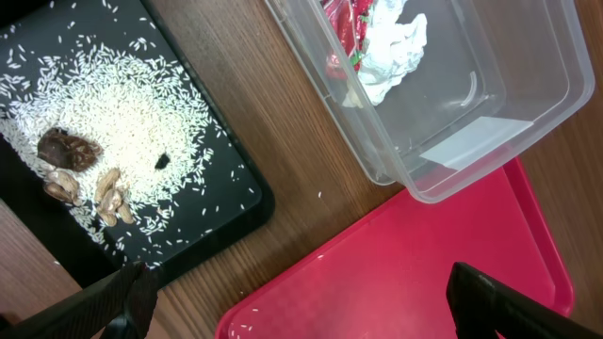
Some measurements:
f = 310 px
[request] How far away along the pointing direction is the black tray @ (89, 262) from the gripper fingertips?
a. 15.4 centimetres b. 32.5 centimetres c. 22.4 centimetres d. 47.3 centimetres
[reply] a. 15.4 centimetres
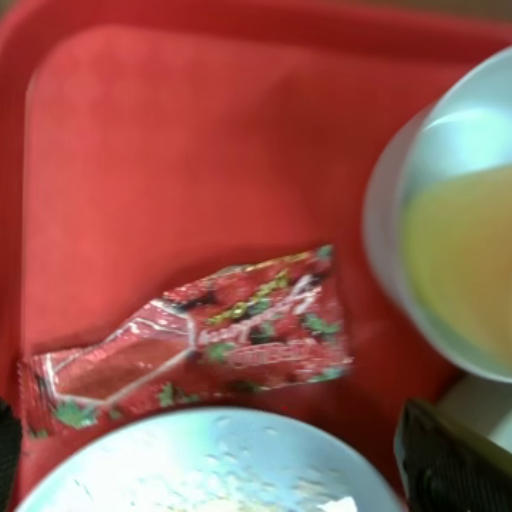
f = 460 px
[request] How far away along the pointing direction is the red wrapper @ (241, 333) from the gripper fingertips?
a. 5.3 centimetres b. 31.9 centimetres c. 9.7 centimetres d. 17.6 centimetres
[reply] c. 9.7 centimetres
